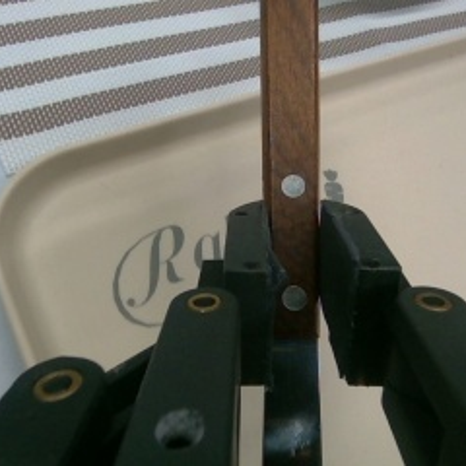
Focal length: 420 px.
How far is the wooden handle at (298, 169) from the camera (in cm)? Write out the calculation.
Real span ≈ 1.2 cm
Edges: (265, 169), (317, 169)
Apparent span = 317 − 265 = 52 px
Distance from the camera = focal length × real span ÷ apparent span = 420 × 1.2 ÷ 52 = 9.7 cm
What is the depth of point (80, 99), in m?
0.171
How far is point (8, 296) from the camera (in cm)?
12.0
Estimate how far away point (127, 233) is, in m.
0.149
